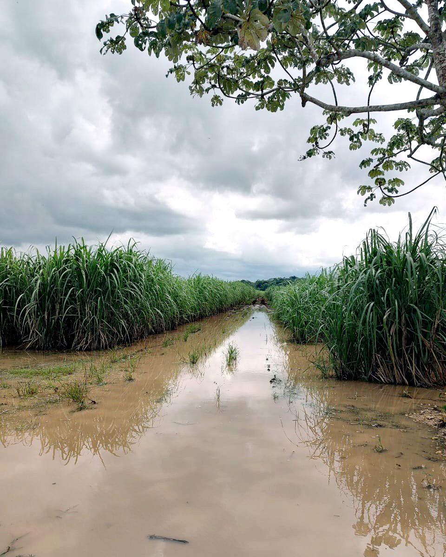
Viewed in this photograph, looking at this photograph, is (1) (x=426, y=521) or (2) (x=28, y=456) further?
(2) (x=28, y=456)

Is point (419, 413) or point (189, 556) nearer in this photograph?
point (189, 556)

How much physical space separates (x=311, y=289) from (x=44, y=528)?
19.9 feet

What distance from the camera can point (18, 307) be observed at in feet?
18.4

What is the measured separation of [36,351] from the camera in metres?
5.25

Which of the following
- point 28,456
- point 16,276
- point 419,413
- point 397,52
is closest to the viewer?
point 28,456

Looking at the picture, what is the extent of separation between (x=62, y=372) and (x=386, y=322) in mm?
3643

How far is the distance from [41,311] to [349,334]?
469 centimetres

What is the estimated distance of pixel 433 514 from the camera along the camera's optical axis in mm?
1412

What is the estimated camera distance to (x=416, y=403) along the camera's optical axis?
2.85m

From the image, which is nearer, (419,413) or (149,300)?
(419,413)

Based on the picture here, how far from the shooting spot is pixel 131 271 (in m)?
6.08

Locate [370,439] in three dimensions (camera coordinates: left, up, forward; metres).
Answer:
(-0.97, -1.07, 2.15)

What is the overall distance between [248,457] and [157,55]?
321cm

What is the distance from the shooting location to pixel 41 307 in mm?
5305

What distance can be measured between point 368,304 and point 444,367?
97 centimetres

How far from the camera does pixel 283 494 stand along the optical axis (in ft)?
5.06

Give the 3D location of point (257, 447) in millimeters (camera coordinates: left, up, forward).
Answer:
(-212, -1049, 2018)

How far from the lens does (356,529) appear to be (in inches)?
52.6

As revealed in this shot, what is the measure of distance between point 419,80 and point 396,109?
27 centimetres

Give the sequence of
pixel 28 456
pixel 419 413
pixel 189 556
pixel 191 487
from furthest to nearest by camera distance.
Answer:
pixel 419 413
pixel 28 456
pixel 191 487
pixel 189 556

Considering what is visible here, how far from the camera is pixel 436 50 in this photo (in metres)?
2.82

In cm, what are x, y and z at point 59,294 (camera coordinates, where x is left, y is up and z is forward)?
(264, -27, 524)
